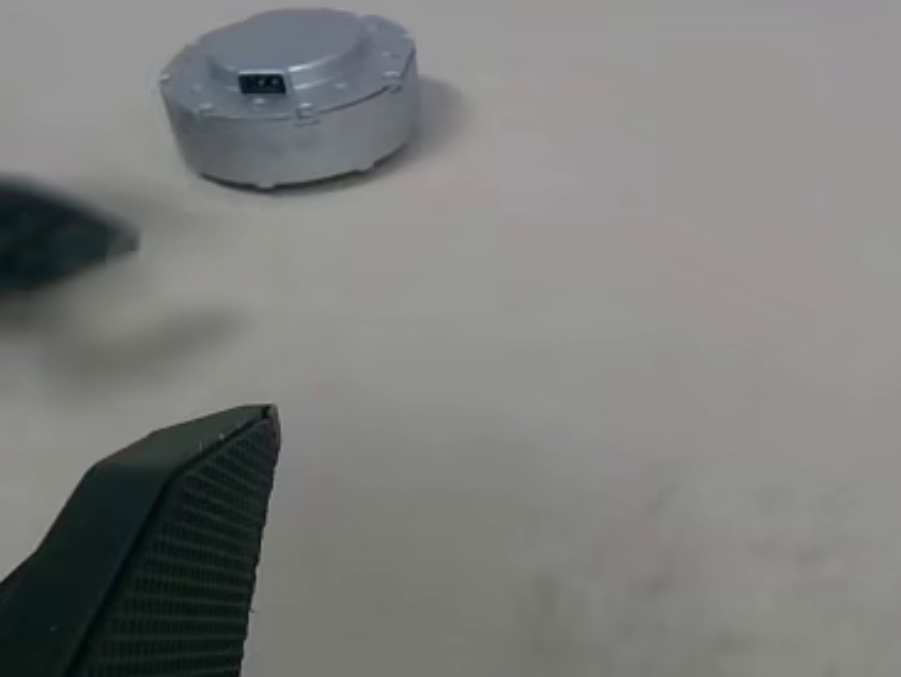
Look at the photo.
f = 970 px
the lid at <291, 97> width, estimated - 8.4 centimetres.
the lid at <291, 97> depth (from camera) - 30.9 centimetres.
